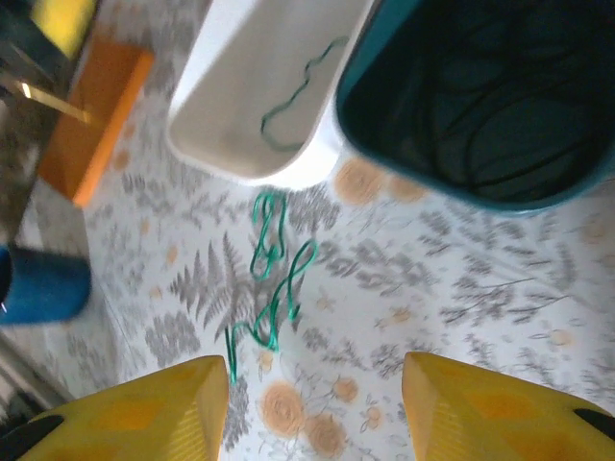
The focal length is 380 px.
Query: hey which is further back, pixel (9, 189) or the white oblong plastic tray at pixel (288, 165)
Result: Pixel (9, 189).
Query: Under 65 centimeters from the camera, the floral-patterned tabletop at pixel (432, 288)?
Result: Yes.
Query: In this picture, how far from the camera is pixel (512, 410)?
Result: 7.0 centimeters.
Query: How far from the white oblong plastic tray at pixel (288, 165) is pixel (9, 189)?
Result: 57.3 centimeters.
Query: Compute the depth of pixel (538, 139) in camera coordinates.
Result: 24.5 centimeters.
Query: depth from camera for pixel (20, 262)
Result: 38.0 centimeters.
